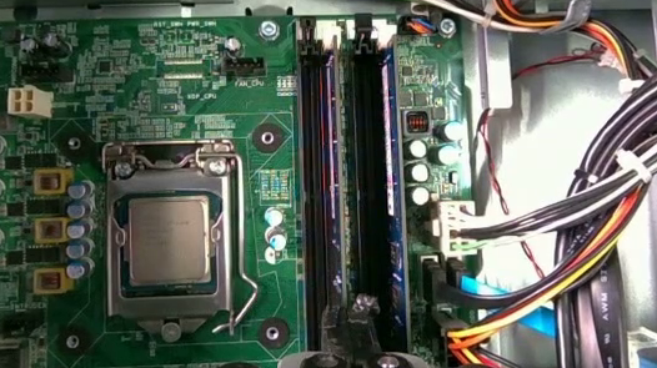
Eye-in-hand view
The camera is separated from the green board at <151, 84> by 19.6 centimetres.
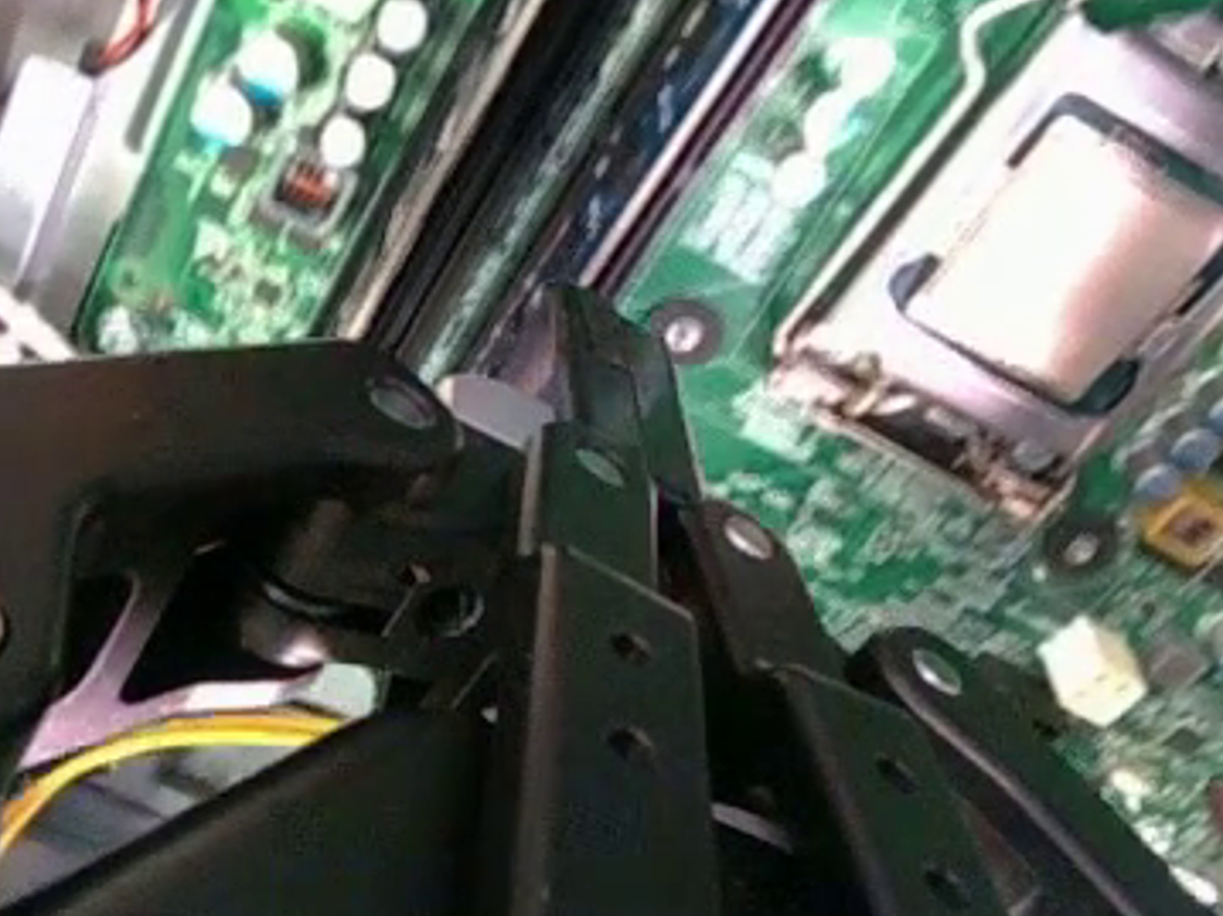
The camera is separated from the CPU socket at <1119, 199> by 17.7 centimetres.
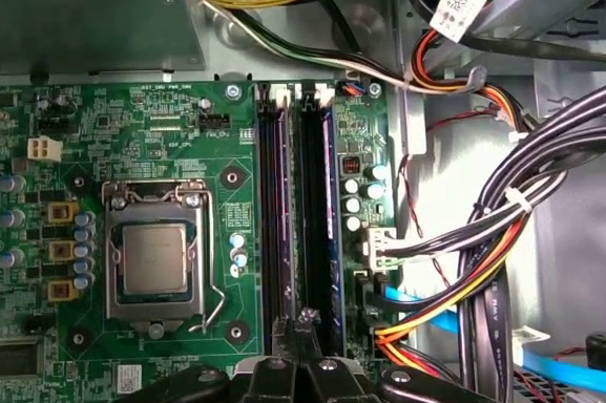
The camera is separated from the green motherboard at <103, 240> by 20.1 centimetres.
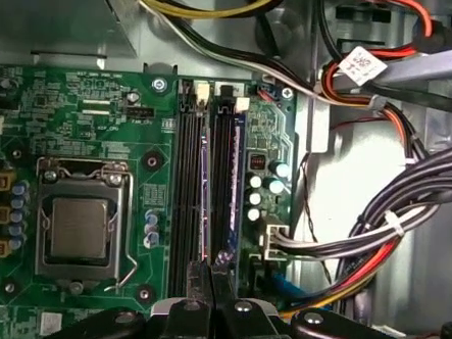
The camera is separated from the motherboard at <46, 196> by 22.1 centimetres.
